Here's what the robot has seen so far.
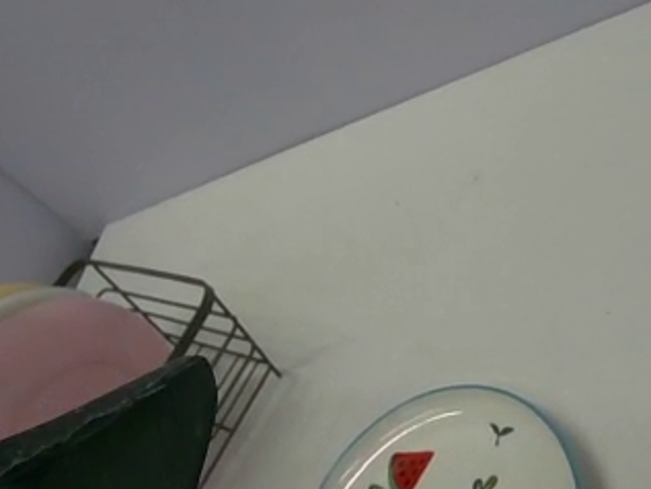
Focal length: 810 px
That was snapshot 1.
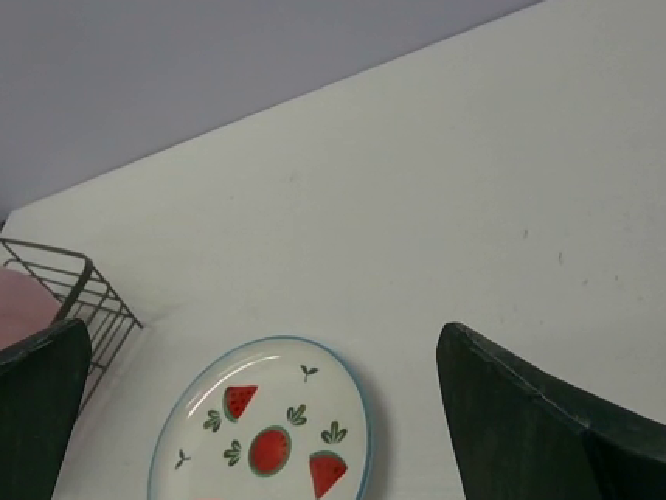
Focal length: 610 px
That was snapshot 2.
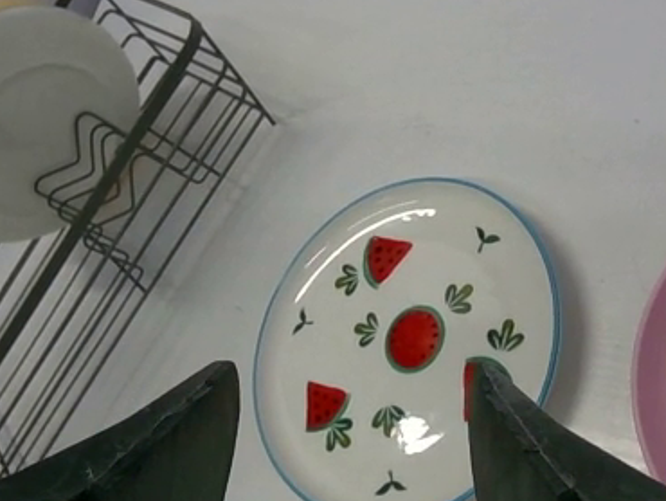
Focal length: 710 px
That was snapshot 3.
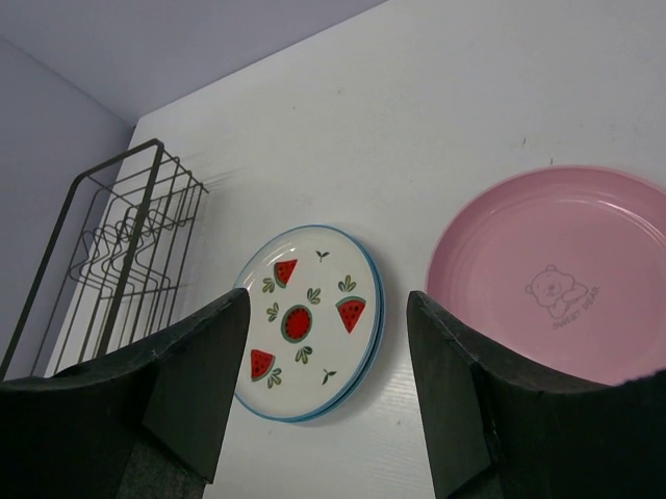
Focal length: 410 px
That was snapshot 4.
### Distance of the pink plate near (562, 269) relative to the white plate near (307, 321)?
It's about 9.8 inches.

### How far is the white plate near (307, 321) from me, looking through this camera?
Looks like 17.2 inches.

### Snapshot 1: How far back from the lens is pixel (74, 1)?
32.9 inches from the camera.

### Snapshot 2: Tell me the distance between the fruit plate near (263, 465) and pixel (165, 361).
7.2 inches

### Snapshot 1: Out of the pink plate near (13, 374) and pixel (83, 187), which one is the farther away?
The more distant is pixel (83, 187).

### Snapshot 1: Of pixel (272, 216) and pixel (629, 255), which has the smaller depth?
Pixel (629, 255) is closer to the camera.

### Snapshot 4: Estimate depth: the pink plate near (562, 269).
About 12.7 inches.

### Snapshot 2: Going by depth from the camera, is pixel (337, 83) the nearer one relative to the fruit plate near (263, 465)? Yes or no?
no

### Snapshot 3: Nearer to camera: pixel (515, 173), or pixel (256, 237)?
It looks like pixel (515, 173) is nearer.

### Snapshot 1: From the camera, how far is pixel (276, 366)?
That's 27.3 inches.

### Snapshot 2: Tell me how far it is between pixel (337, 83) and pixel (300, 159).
I get 4.8 inches.

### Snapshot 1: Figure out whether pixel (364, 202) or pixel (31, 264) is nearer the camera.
Pixel (364, 202).

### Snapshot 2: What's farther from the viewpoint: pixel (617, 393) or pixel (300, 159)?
The more distant is pixel (300, 159).

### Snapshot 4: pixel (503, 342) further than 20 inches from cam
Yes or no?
no

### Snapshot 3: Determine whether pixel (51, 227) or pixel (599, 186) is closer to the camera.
Pixel (599, 186), I think.

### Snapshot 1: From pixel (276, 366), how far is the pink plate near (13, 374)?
Approximately 8.0 inches.

